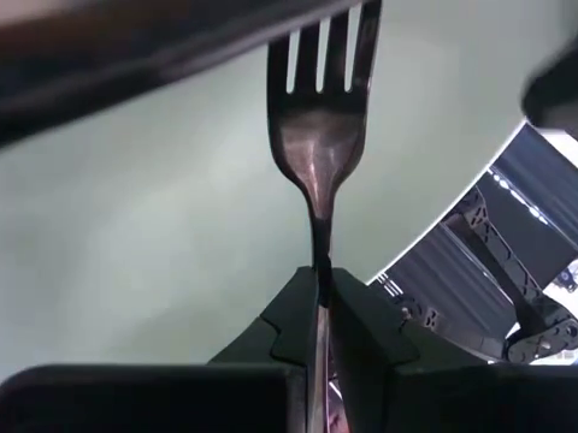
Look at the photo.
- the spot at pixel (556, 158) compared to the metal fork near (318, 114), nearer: the metal fork near (318, 114)
